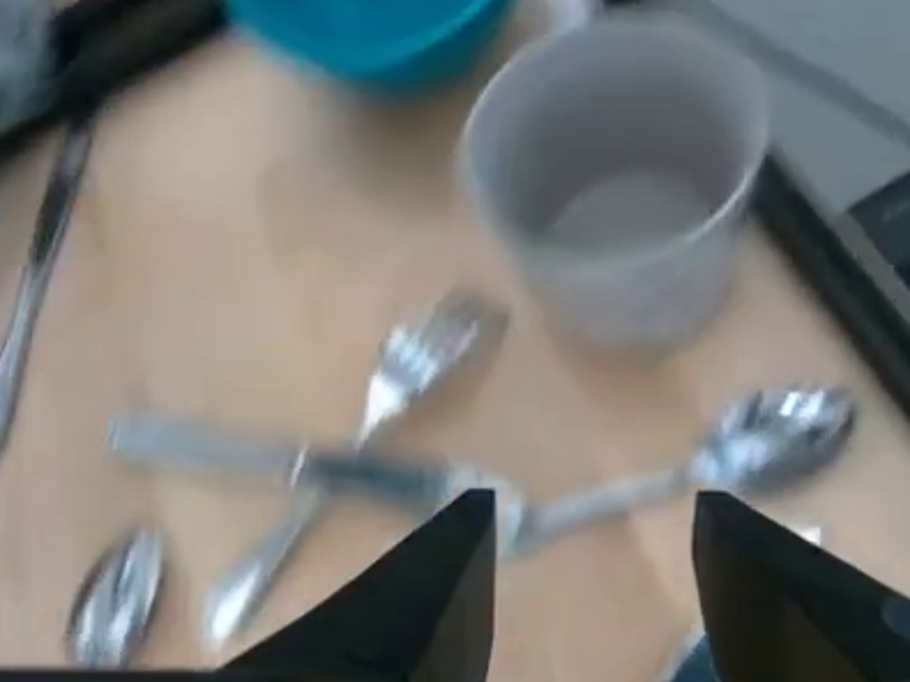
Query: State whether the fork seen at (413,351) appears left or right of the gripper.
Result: Left!
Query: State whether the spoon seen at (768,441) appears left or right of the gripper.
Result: Right!
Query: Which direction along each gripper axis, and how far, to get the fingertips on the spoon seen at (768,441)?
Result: It's 7.9 cm to the right, 6.1 cm down and 16.0 cm forward.
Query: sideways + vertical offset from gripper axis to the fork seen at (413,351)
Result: The alignment correction needed for the fork seen at (413,351) in the gripper frame is 6.1 cm to the left and 4.3 cm down.
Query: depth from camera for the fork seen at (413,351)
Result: Depth: 32.5 cm.
